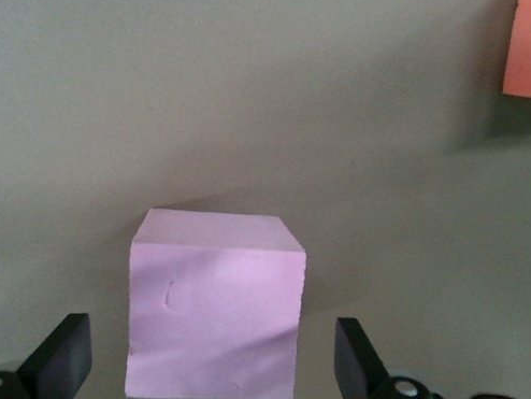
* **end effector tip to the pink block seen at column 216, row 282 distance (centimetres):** 3.6
